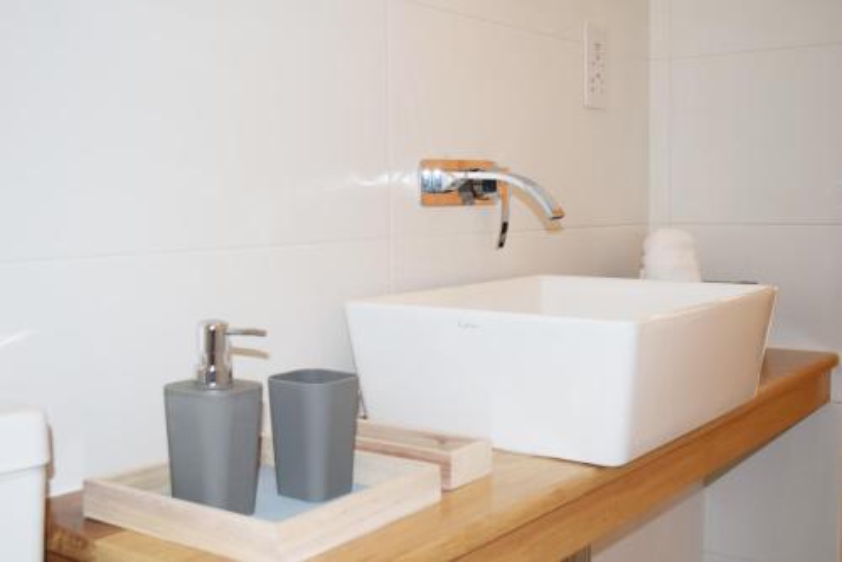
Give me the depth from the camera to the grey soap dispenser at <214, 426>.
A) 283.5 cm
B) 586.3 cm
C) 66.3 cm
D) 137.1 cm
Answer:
D) 137.1 cm
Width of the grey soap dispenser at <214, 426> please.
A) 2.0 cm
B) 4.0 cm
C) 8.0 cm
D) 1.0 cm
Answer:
C) 8.0 cm
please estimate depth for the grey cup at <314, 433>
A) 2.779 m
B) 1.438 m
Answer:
B) 1.438 m
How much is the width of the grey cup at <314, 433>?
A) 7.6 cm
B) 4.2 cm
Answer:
A) 7.6 cm
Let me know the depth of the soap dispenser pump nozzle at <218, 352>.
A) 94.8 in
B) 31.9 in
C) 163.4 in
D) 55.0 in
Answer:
D) 55.0 in
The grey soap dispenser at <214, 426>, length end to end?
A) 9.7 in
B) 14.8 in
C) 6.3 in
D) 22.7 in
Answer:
C) 6.3 in
